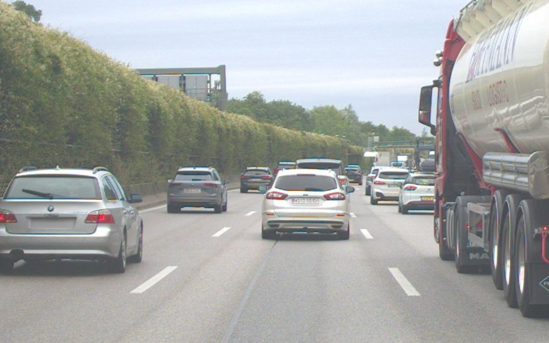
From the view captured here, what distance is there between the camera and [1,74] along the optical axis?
129ft

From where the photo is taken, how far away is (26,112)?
42.9 metres

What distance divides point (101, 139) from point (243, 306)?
36647mm

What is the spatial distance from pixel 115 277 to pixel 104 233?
2.70 feet

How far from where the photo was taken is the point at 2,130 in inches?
1549

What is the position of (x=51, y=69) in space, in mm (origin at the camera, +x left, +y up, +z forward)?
(5188, 2345, 44157)

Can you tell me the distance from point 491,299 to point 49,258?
619 centimetres

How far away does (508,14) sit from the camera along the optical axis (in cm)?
2384

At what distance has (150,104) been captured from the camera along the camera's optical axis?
66584mm

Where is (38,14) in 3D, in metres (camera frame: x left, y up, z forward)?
(5.49, 3.63, 44.23)

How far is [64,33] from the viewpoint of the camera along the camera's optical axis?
155 feet

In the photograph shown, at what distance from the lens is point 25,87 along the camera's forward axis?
42.7 m

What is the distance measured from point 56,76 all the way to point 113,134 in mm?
13023

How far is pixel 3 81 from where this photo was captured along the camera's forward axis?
133ft

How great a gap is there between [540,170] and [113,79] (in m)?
38.4

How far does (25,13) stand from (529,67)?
23793mm

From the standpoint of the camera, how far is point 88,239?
79.5 feet

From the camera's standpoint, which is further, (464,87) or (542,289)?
(464,87)

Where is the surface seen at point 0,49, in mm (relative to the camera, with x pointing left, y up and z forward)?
(5729, 2542, 39846)
